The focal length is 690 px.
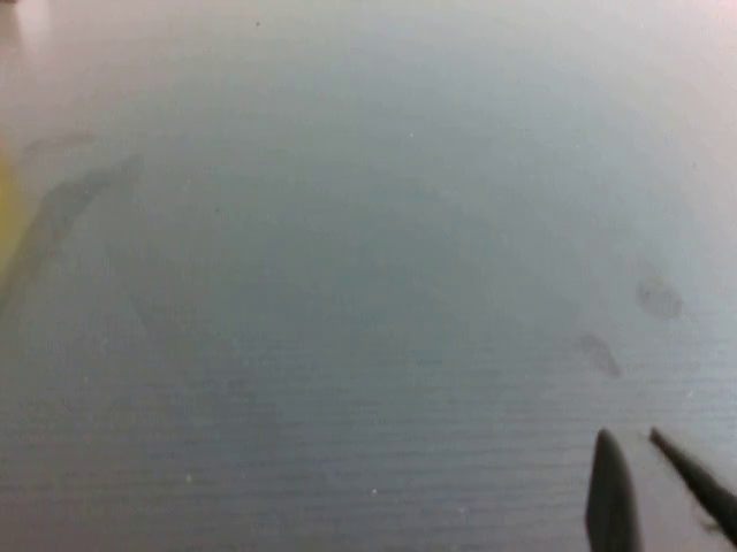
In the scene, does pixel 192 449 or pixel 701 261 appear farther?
pixel 701 261

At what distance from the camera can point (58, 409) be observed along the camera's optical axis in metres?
0.157

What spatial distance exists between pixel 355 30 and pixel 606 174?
0.131 meters

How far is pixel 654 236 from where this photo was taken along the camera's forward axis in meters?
0.223

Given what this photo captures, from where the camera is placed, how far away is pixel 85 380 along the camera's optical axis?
16.4 centimetres

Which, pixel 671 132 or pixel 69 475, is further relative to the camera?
pixel 671 132

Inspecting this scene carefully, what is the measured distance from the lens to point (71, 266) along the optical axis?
7.44 inches

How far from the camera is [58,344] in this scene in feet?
0.557

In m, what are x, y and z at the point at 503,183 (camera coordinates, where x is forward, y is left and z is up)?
(0.236, -0.049, 0.034)

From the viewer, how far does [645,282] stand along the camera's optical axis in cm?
20.7

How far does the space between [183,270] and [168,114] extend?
0.263 feet

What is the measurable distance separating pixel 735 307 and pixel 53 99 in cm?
23.1

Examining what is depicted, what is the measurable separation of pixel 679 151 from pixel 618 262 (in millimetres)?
77

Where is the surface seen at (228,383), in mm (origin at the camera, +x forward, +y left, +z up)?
(168, 31, -24)

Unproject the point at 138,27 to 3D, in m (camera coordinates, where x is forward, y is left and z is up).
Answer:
(0.291, 0.091, 0.107)

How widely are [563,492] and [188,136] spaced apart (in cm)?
16.4

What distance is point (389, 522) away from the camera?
14.7 centimetres

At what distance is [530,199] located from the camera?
0.231 meters

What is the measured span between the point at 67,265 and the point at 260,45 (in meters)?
0.143

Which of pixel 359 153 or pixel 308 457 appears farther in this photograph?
pixel 359 153

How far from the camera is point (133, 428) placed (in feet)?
0.514
